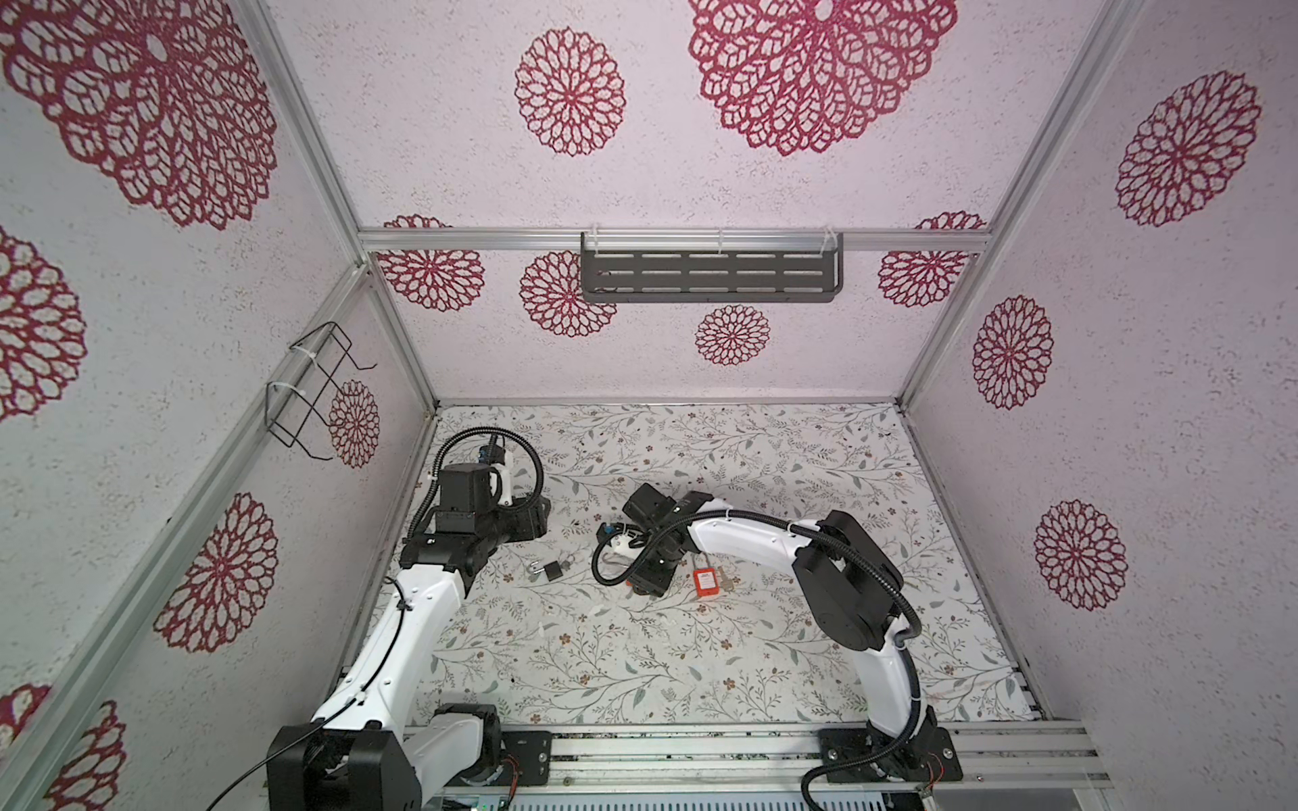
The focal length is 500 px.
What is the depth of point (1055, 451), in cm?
83.8
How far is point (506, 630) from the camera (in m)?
0.885
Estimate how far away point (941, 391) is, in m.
1.184
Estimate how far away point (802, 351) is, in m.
1.184
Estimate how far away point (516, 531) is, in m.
0.744
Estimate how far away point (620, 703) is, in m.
0.810
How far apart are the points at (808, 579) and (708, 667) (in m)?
0.403
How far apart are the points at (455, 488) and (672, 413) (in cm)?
68.6
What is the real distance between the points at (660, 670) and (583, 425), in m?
0.577
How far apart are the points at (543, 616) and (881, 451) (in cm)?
81.8
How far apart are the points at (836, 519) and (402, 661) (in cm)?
46.2
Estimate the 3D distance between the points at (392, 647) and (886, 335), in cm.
112.6
